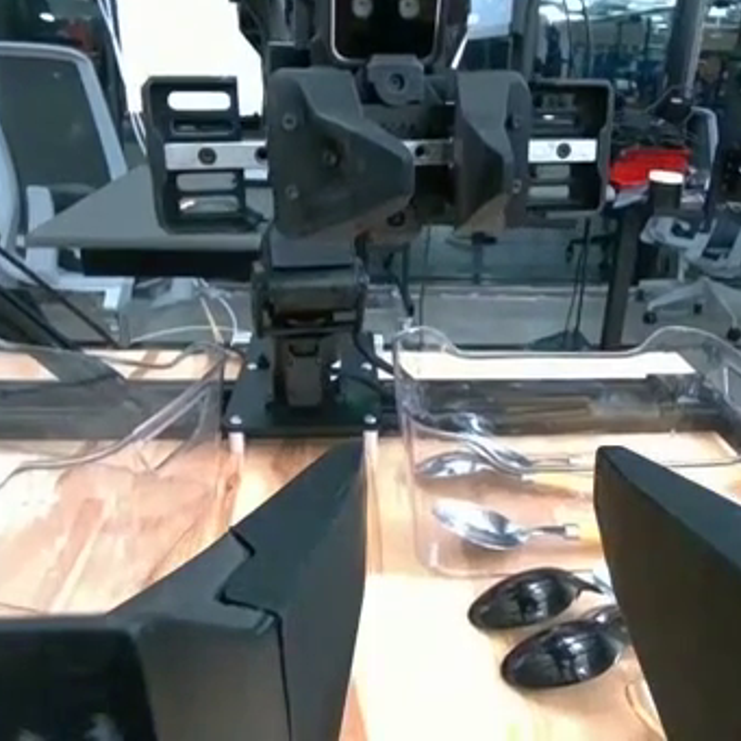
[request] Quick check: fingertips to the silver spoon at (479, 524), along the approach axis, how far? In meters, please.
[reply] 0.289
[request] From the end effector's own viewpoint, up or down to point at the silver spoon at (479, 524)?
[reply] down
